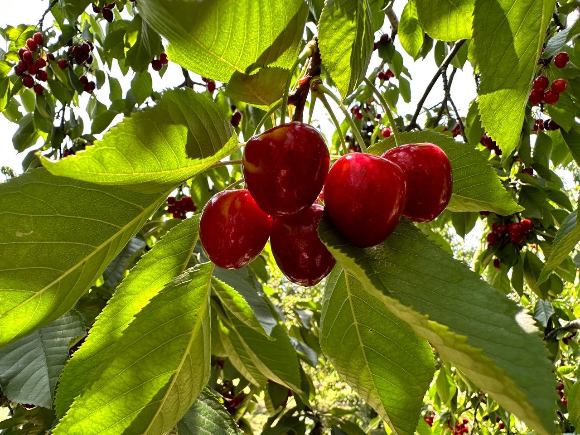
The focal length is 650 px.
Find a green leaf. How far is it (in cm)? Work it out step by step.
Location: (126, 308)
Endpoints: (56, 413), (197, 215)
Size in the image = sqrt((197 - 56)^2 + (413 - 215)^2) = 243 px
True size: about 8.0 cm
Depth = focal length * true size / size in the image = 650 * 8.0 / 243 = 21.4 cm
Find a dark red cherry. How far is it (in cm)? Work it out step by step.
Location: (285, 167)
Endpoints: (268, 213), (304, 123)
Size in the image = sqrt((304 - 268)^2 + (213 - 123)^2) = 97 px
True size: about 2.5 cm
Depth = focal length * true size / size in the image = 650 * 2.5 / 97 = 16.8 cm
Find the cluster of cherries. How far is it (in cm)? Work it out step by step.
Location: (297, 194)
Endpoints: (199, 225), (450, 173)
Size in the image = sqrt((450 - 199)^2 + (225 - 173)^2) = 256 px
True size: about 6.7 cm
Depth = focal length * true size / size in the image = 650 * 6.7 / 256 = 17.0 cm
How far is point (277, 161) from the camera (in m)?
0.164
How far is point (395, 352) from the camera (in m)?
0.197
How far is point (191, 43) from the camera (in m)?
0.166
